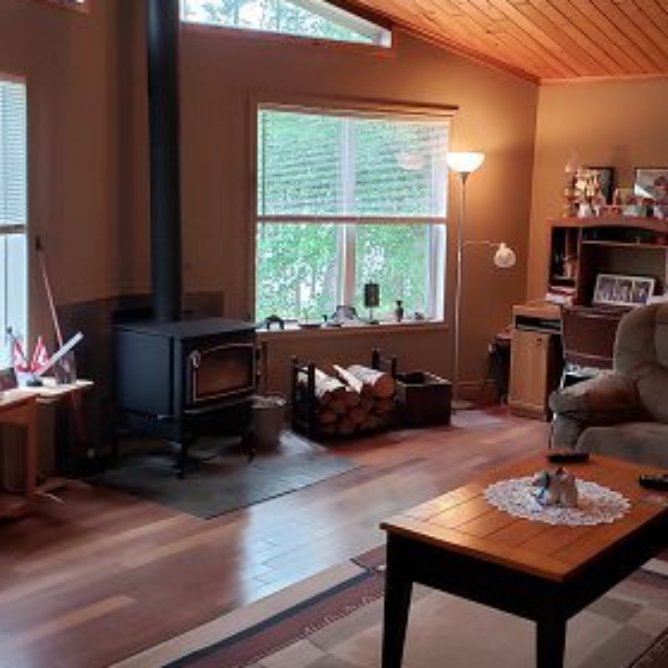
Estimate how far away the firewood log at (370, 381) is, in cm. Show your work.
Endpoints: (347, 371), (395, 384)
Actual size ≈ 31.2 cm
Size in the image = √((395 − 347)² + (384 − 371)²) = 50 px
Focal length ≈ 950 px
Distance from the camera = focal length × actual size ÷ size in the image = 950 × 31.2 ÷ 50 = 592.8 cm
